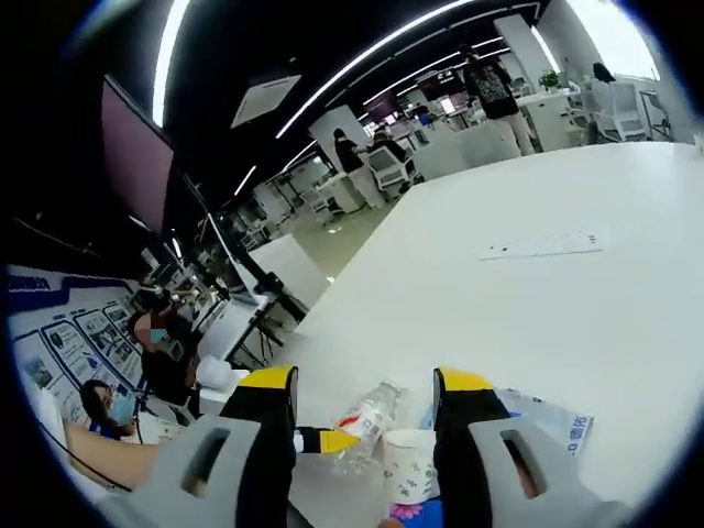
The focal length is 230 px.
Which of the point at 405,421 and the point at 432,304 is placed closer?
the point at 405,421

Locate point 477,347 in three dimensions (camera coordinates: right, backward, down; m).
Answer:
(0.172, -0.300, 0.118)

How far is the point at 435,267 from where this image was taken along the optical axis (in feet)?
1.675

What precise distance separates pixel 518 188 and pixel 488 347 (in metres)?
0.514

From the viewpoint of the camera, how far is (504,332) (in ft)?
0.946

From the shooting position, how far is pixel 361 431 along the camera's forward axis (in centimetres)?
23.4

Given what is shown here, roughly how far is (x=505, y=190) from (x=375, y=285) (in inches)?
19.21

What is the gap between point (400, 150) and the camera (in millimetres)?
2731

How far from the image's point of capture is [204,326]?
114.8cm

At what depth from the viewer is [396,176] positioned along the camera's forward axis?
110.22 inches

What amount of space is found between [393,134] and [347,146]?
2.362ft

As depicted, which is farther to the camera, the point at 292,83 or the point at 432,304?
the point at 292,83

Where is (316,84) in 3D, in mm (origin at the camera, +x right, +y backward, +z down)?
(-814, -3057, -3232)

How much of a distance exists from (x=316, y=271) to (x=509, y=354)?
2028 mm

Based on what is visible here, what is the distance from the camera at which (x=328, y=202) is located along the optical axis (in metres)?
4.349

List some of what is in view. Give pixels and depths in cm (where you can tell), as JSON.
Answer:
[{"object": "packet", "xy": [545, 418]}, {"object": "cup", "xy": [410, 464], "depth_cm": 15.9}, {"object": "bottle", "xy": [369, 424], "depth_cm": 24.5}]

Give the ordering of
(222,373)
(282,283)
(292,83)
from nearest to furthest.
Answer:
(222,373), (282,283), (292,83)

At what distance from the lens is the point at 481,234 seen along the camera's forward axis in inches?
19.59
